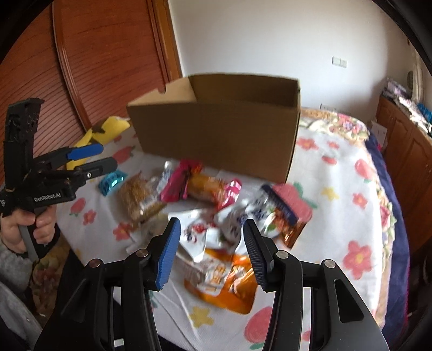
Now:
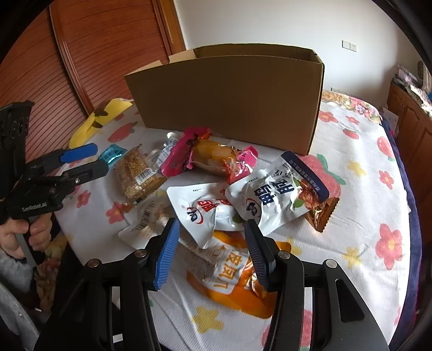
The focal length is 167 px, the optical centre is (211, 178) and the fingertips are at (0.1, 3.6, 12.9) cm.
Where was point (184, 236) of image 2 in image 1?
[181, 252]
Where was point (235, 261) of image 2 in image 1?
[221, 271]
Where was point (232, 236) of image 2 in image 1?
[219, 252]
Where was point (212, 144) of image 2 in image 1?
[204, 179]
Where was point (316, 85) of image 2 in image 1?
[292, 128]
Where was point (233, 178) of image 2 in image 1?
[220, 207]
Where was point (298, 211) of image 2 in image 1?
[271, 233]
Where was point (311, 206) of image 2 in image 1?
[282, 229]
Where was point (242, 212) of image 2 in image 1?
[227, 234]
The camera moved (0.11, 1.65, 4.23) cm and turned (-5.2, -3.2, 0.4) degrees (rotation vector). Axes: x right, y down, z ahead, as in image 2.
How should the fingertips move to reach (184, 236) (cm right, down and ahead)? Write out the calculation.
Match in image 1: (181, 252)
Lens distortion: small
Corrected for the turn = (181, 252) rotated by (5.2, 3.2, -0.4) degrees = (192, 234)
Shift in x = 192 - 184 = 8 px, too small to triangulate
Estimated depth ~ 13.3 cm
Right of the camera ~ -2.3 cm
Down from the camera ~ 4.8 cm
From the fingertips = (right, down, depth) - fingertips = (-2.3, 4.8, 13.3) - (0.1, 3.6, 12.9) = (-2.4, 1.2, 0.4) cm
Between the fingers? maybe
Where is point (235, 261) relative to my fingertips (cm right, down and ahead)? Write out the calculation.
Match in image 1: (221, 271)
Lens distortion: too large to triangulate
Estimated depth ~ 11.3 cm
Right of the camera ~ 1.8 cm
Down from the camera ~ 6.2 cm
From the fingertips = (right, down, depth) - fingertips = (1.8, 6.2, 11.3) - (0.1, 3.6, 12.9) = (1.7, 2.6, -1.6) cm
Between the fingers? no
